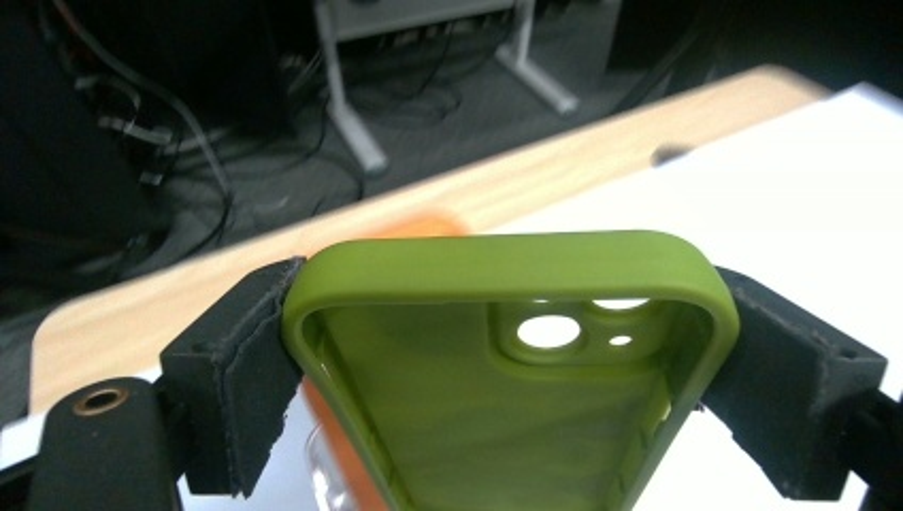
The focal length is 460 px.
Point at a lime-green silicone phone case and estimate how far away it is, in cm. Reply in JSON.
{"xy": [497, 422], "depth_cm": 10.5}
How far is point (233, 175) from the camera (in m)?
1.469
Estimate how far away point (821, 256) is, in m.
0.352
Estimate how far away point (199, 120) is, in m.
1.459
